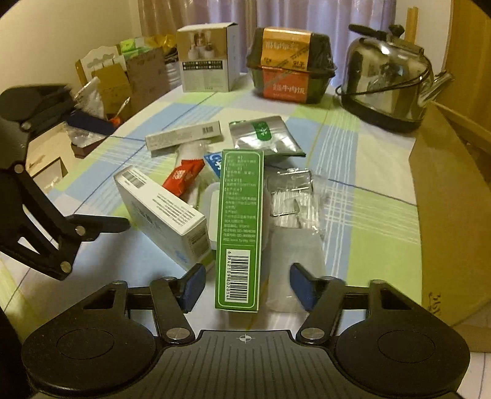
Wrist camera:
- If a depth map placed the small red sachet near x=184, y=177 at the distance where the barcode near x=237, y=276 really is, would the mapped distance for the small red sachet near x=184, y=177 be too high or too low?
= too low
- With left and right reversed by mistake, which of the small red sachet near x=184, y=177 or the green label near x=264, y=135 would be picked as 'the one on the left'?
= the green label
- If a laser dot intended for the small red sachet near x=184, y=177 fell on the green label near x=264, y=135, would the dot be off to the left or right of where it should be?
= right
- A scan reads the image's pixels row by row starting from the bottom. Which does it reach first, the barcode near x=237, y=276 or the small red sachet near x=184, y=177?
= the barcode
